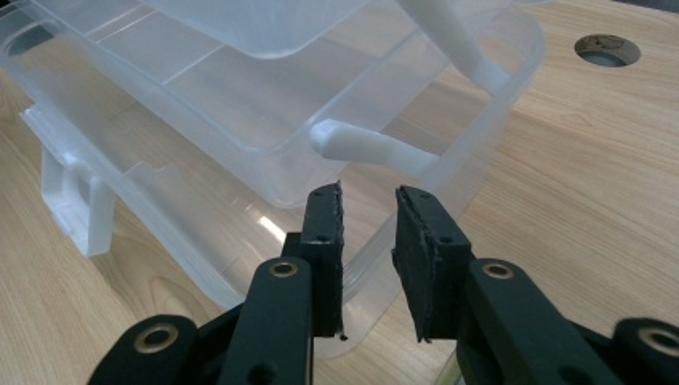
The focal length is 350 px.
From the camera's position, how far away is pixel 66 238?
0.250 meters

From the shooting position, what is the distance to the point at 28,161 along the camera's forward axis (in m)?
0.306

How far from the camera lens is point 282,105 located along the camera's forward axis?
307 millimetres

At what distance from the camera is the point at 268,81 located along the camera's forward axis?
1.079ft

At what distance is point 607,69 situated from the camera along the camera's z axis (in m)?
0.291

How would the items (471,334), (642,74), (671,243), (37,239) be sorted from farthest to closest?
(642,74) > (37,239) > (671,243) > (471,334)

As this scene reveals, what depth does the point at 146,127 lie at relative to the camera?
1.034 feet

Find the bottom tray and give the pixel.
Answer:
[200, 185]

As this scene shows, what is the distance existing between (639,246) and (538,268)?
61mm

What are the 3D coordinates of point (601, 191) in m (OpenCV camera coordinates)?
(0.170, 0.000, 0.223)

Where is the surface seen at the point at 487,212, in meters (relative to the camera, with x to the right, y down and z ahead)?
(0.096, 0.013, 0.224)

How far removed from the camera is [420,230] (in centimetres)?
8.2

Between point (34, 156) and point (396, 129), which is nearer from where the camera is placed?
point (396, 129)

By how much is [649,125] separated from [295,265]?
0.301m

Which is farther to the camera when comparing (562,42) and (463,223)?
(562,42)

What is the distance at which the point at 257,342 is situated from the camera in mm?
52

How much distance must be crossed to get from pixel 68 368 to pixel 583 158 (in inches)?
13.76

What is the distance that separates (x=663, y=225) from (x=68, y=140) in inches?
12.73
